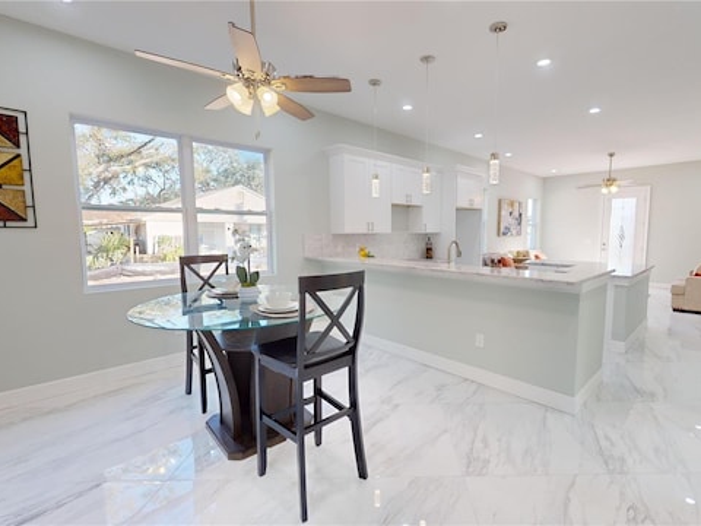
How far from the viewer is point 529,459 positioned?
77.5 inches

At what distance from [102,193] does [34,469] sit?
2056mm

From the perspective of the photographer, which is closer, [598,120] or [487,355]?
[487,355]

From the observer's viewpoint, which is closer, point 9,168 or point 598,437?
point 598,437

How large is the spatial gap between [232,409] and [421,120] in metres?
4.01

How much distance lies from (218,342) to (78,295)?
1.68m

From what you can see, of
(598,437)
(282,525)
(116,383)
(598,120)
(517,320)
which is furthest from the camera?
(598,120)

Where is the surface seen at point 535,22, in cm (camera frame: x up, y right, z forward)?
(164, 127, 238)

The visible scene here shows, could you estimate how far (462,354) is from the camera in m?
3.10

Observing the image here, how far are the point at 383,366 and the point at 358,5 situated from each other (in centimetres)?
284

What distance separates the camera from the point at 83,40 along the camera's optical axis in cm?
310

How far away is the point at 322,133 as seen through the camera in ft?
14.9

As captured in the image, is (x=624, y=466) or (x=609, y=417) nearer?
(x=624, y=466)

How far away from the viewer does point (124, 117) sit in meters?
3.29

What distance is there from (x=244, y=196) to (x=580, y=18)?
10.8 ft

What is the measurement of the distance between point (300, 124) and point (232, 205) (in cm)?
122

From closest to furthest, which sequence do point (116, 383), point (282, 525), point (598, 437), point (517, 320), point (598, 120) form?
point (282, 525), point (598, 437), point (517, 320), point (116, 383), point (598, 120)

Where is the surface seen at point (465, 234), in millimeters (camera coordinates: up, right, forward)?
(520, 2142, 6535)

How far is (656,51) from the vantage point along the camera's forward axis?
8.62 ft

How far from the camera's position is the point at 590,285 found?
2456mm

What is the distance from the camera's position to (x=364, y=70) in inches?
131

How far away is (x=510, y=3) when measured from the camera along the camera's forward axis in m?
2.21

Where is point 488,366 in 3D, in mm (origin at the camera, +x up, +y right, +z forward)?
(-849, 1151, 2905)
